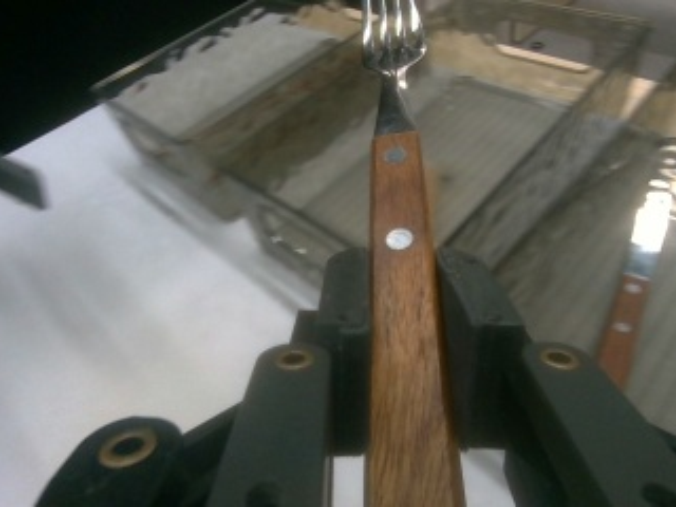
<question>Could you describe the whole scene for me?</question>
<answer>A dark gripper is holding a piece of cutlery with a brown wooden handle upright in the centre of the view. Behind it is a clear, see-through tray with compartments, resting on a white surface. Another wooden-handled utensil lies over on the right, and the top left corner is dark.</answer>
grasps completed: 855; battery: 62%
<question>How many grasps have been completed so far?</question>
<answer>855 grasps have been completed so far.</answer>
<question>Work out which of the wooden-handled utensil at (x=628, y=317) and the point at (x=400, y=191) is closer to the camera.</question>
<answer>The point at (x=400, y=191).</answer>
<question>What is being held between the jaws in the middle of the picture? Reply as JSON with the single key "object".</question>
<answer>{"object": "fork"}</answer>
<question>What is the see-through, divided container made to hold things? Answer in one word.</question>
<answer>Organizer</answer>
